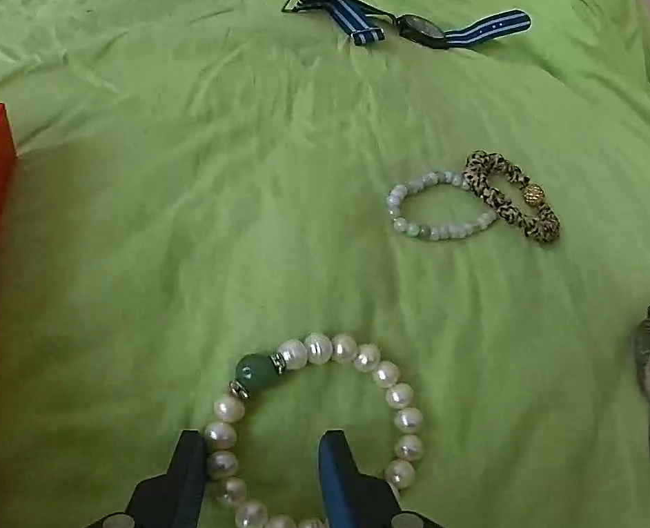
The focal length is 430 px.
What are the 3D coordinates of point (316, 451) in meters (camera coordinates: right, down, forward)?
(-0.002, 0.054, 0.116)

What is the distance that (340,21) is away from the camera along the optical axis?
0.887ft

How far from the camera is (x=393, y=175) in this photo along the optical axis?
0.626 ft

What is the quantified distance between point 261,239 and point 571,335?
0.477ft

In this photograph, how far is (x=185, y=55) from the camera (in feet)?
0.669

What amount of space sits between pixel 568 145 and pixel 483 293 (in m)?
0.189

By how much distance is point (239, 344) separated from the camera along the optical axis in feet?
0.415

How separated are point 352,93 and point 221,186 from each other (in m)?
0.103

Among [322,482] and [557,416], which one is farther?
[557,416]

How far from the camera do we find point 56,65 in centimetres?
18.1

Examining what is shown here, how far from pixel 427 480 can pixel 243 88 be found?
0.188 meters

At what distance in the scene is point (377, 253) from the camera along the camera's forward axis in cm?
16.2

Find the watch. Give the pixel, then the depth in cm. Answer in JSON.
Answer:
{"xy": [419, 26], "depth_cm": 31.3}

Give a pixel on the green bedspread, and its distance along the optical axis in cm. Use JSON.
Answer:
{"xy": [199, 218], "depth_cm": 14.8}

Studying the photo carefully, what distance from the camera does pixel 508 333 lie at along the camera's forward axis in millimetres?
162

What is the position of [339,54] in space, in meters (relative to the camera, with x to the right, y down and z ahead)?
(0.013, -0.132, 0.244)

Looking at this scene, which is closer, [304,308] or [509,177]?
[304,308]

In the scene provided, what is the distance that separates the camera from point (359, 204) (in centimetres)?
17.3

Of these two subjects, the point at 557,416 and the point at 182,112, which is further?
the point at 182,112

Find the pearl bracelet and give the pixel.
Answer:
(316, 442)
